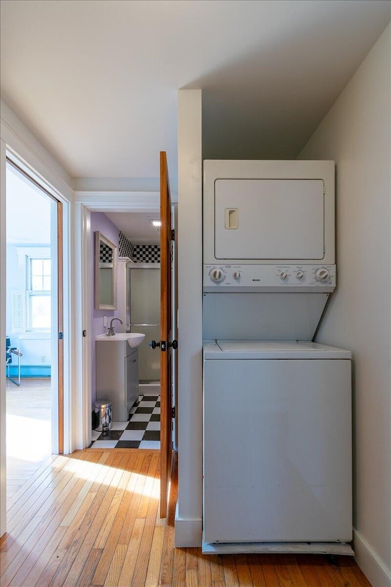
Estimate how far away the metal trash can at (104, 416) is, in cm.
314.5
